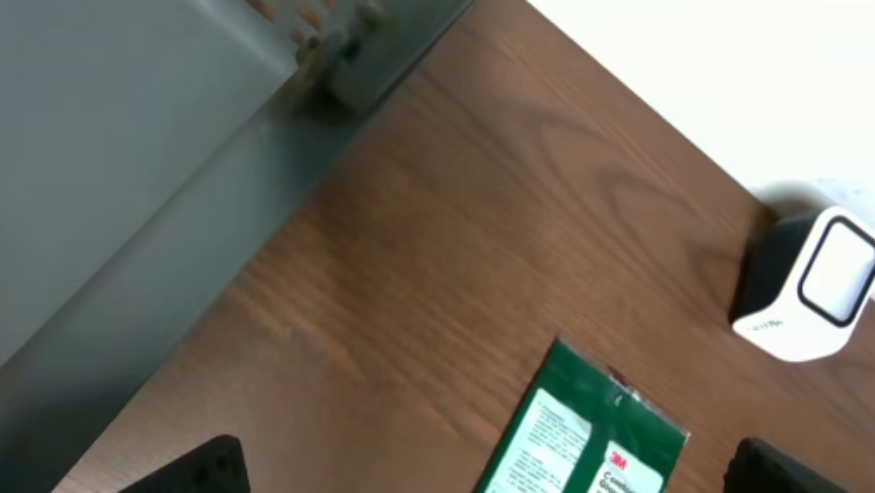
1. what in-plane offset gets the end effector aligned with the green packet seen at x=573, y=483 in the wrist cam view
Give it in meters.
right 0.061 meters and down 0.245 meters
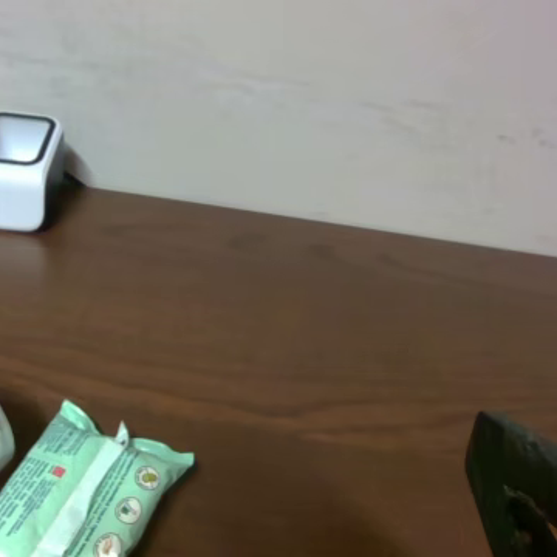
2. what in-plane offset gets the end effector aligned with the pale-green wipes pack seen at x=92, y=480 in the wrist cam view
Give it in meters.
left 0.056 meters and down 0.119 meters
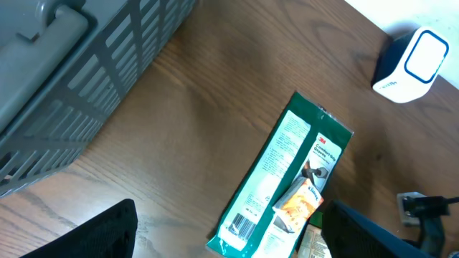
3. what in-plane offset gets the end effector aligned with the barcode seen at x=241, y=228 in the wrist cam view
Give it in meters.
right 0.016 meters and down 0.224 meters
